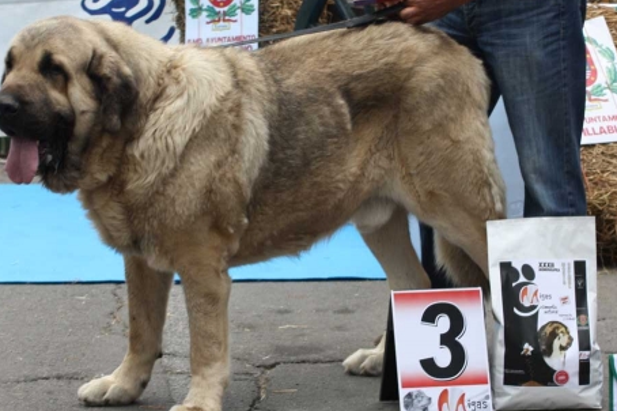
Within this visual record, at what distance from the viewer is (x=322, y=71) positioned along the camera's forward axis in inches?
168

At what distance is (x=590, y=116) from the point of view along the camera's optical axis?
6564 mm

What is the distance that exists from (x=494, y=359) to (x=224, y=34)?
14.5 feet

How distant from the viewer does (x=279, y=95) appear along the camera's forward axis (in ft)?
13.7

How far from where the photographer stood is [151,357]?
4.31 metres

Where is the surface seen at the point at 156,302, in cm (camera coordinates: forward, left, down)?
(430, 57, 36)

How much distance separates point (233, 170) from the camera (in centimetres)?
397

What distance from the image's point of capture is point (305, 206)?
4.25 m

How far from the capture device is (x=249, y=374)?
4.65 metres

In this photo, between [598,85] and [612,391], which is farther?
[598,85]

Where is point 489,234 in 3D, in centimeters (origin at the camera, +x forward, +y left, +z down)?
(402, -64, 10)

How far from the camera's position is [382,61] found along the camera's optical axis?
167 inches

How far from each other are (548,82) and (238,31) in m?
4.03

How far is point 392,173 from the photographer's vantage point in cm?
430

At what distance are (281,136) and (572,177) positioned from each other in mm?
1117

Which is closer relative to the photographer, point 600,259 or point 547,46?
point 547,46

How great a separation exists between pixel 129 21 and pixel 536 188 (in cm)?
568

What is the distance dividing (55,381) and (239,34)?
3912mm

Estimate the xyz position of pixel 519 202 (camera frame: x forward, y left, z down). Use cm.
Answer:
(589, -109, -2)

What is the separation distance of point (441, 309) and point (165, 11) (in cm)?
581

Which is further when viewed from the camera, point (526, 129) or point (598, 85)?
point (598, 85)
